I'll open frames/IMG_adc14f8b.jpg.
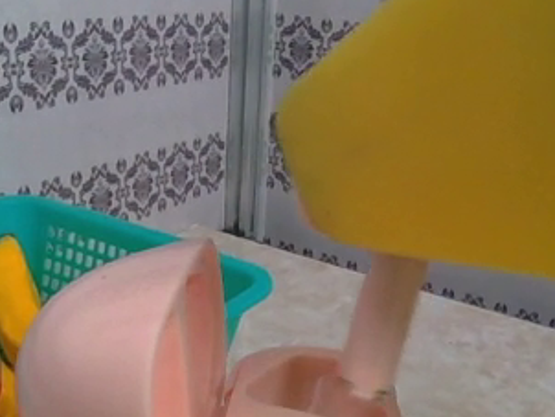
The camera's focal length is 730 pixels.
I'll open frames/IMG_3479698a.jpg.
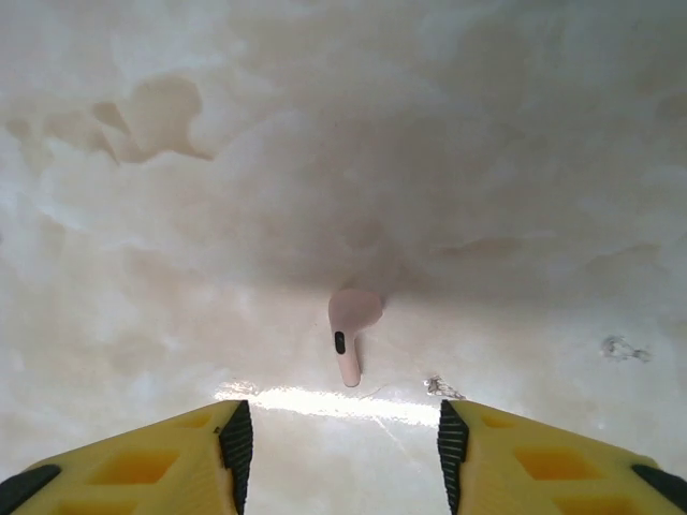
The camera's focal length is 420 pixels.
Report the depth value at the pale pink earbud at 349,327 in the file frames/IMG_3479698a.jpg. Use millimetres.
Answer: The depth is 132 millimetres.
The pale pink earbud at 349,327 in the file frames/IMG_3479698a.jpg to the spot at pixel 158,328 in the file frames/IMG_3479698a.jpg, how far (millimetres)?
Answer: I get 71 millimetres.
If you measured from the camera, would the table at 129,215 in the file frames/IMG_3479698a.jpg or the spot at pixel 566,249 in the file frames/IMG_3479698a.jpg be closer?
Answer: The spot at pixel 566,249 in the file frames/IMG_3479698a.jpg, I think.
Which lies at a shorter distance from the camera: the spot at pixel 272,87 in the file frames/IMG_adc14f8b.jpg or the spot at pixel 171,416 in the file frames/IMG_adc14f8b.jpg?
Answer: It's the spot at pixel 171,416 in the file frames/IMG_adc14f8b.jpg.
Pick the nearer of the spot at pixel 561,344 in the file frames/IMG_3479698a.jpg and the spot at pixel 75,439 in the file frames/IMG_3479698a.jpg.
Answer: The spot at pixel 561,344 in the file frames/IMG_3479698a.jpg is closest.
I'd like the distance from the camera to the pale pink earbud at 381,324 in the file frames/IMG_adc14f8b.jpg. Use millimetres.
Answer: Somewhere near 82 millimetres.
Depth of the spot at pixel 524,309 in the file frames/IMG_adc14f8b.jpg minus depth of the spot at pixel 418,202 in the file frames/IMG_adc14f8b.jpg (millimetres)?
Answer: Looks like 688 millimetres.
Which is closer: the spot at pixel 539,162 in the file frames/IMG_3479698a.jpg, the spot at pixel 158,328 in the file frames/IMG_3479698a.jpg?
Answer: The spot at pixel 539,162 in the file frames/IMG_3479698a.jpg, it seems.
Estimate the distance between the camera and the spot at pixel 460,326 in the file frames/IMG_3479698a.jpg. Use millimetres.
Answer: Roughly 131 millimetres from the viewpoint.
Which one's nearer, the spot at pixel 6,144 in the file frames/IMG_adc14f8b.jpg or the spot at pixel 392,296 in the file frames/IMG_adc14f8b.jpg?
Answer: The spot at pixel 392,296 in the file frames/IMG_adc14f8b.jpg, I think.
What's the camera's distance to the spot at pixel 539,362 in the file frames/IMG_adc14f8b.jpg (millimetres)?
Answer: Its depth is about 593 millimetres.
